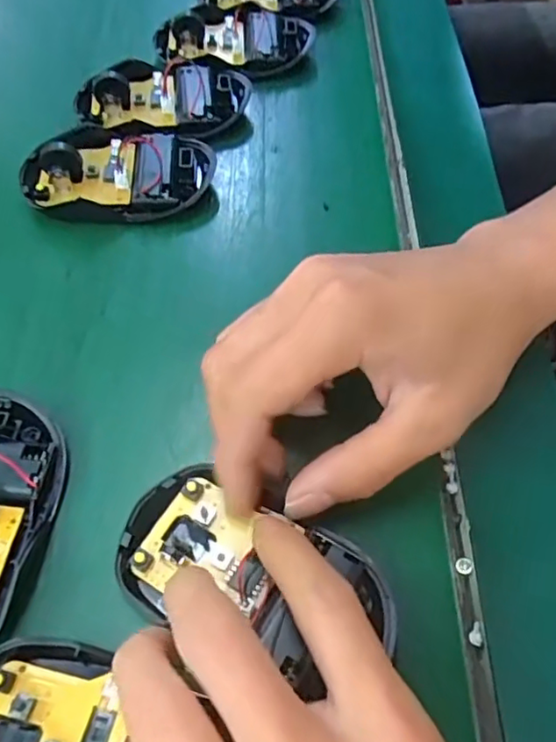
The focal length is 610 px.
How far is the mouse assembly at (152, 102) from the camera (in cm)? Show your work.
Edges: (80, 89), (247, 105)
Real span: about 9.5 cm
Span in the image = sqrt((247 - 80)^2 + (105 - 89)^2) = 168 px
Depth = focal length * real span / span in the image = 610 * 9.5 / 168 = 34.5 cm
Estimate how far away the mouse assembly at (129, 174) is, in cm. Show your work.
Edges: (19, 170), (212, 179)
Real span: about 9.9 cm
Span in the image = sqrt((212 - 19)^2 + (179 - 170)^2) = 193 px
Depth = focal length * real span / span in the image = 610 * 9.9 / 193 = 31.3 cm
